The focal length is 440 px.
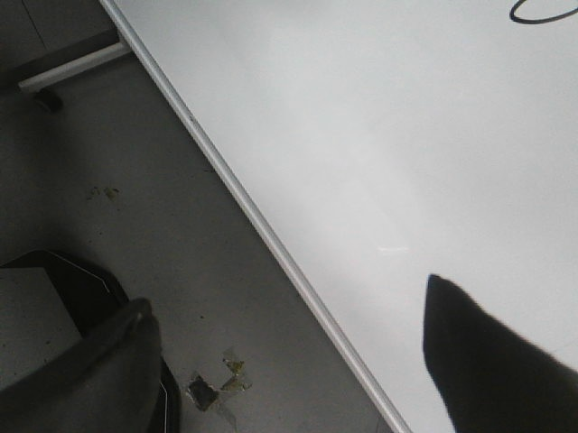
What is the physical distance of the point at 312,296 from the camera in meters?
0.427

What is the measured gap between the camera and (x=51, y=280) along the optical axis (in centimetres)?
87.2

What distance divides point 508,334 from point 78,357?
0.269 ft

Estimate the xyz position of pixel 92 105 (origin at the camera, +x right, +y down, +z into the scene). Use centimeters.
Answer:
(-52.1, -27.3, 120.7)

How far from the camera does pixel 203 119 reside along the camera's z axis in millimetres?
463

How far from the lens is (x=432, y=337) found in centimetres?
11.0

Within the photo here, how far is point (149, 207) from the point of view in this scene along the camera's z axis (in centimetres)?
113.9

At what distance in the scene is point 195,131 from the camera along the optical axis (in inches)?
18.59

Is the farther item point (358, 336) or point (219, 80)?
point (219, 80)

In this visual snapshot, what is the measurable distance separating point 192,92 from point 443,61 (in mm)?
258

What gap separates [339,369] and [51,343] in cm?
63.4

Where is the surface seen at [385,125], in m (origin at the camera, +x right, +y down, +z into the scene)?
(0.077, -0.062, 0.346)

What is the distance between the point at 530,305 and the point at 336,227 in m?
0.158

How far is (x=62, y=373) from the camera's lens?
3.07 inches

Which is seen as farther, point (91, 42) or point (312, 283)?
point (91, 42)

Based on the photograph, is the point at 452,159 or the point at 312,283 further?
the point at 312,283

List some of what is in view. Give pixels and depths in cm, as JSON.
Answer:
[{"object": "white bar", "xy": [72, 68], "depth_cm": 119.8}]

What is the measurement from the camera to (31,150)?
1140mm
